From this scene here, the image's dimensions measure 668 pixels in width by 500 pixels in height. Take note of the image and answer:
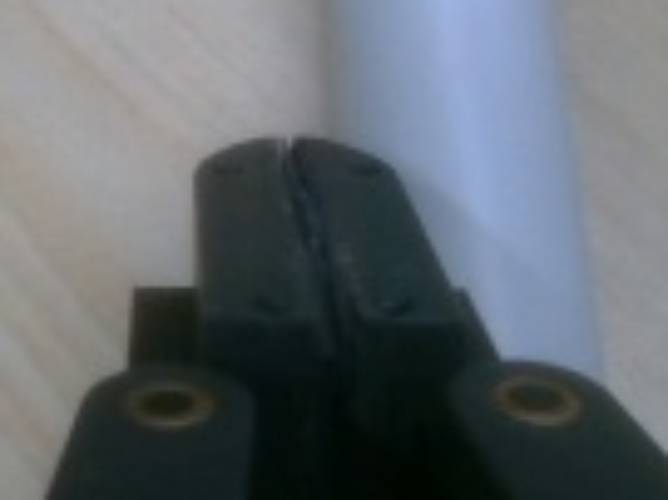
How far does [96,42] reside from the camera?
137mm

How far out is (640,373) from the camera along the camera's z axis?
0.130 m

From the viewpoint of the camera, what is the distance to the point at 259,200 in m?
0.092

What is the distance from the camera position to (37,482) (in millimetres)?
123

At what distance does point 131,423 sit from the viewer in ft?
0.226

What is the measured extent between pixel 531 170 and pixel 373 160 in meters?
0.027

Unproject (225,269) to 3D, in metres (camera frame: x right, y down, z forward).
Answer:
(-0.009, 0.001, 0.083)

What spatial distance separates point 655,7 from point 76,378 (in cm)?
8.6

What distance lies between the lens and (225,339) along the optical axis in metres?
0.077

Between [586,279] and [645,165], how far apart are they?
0.018m

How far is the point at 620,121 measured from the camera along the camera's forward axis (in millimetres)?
138

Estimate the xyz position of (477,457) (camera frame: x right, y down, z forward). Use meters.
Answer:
(0.008, 0.012, 0.068)

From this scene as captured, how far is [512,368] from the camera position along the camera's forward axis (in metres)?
0.077

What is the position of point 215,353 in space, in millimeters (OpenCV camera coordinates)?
(-9, 7, 78)

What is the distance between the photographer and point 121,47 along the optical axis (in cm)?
13.7
